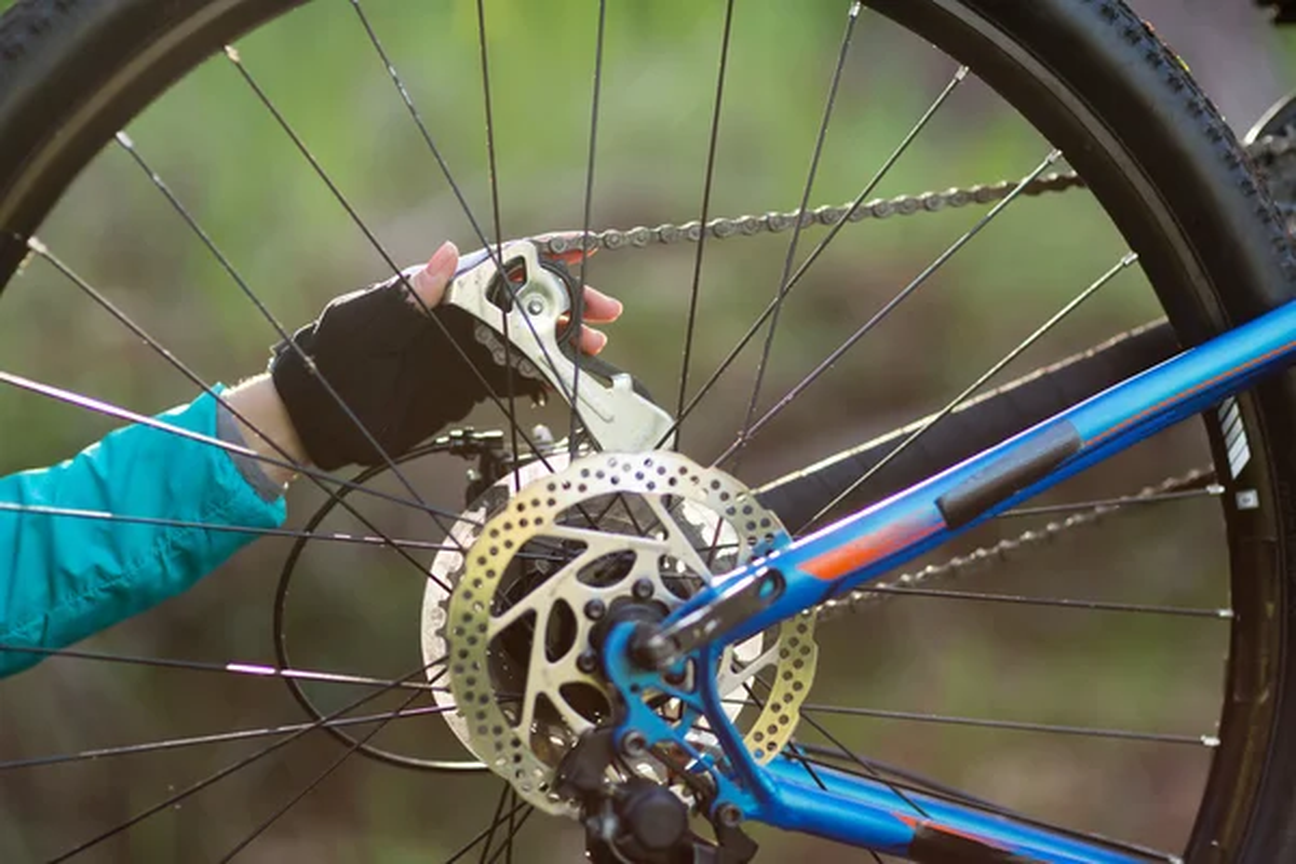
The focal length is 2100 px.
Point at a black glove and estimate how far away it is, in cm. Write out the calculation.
Position in the image: (385, 374)
Endpoints: (279, 394), (541, 383)
Size in the image = √((541 − 279)² + (394 − 383)²) = 262 px
True size ≈ 11.8 cm
Depth = focal length × true size / size in the image = 2100 × 11.8 / 262 = 94.6 cm
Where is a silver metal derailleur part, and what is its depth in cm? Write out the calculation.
Position in the image: (543, 348)
Endpoints: (469, 255), (653, 448)
Size in the image = √((653 − 469)² + (448 − 255)²) = 267 px
True size ≈ 11.3 cm
Depth = focal length × true size / size in the image = 2100 × 11.3 / 267 = 88.9 cm
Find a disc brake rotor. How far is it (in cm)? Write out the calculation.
Position in the image: (584, 586)
Endpoints: (450, 677), (778, 525)
Size in the image = √((778 − 450)² + (677 − 525)²) = 362 px
True size ≈ 13.9 cm
Depth = focal length × true size / size in the image = 2100 × 13.9 / 362 = 80.6 cm
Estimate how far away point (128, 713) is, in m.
1.175
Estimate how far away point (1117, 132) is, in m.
0.831
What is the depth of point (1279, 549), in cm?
85.5
